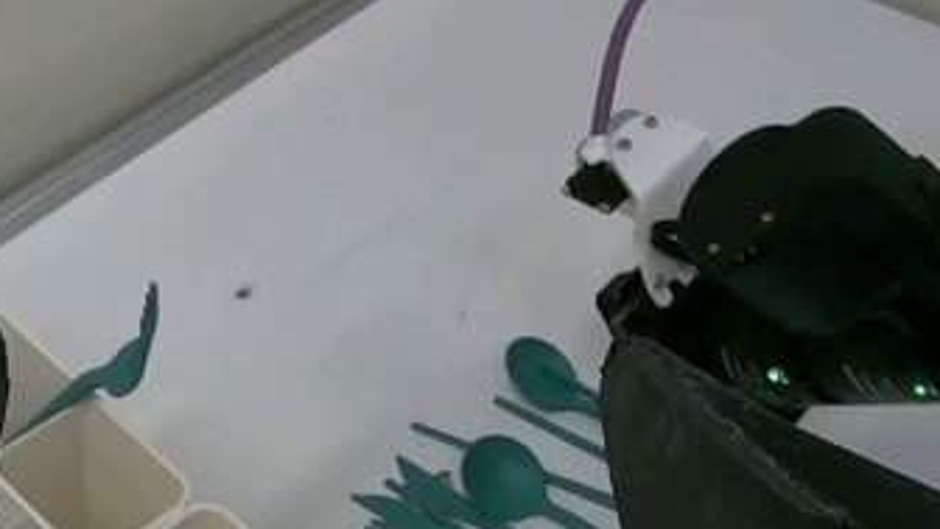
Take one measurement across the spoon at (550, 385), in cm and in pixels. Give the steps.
Real size ~ 4.9 cm
Endpoints: (515, 340), (570, 410)
Apparent size = sqrt((570 - 515)**2 + (410 - 340)**2) = 89 px
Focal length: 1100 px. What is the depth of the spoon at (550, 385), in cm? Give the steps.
Depth = focal length * real size / apparent size = 1100 * 4.9 / 89 = 60.6 cm
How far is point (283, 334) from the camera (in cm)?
63.4
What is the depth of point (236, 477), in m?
0.567
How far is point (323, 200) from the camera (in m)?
0.709
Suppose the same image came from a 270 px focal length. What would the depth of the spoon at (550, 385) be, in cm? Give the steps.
Depth = focal length * real size / apparent size = 270 * 4.9 / 89 = 14.9 cm
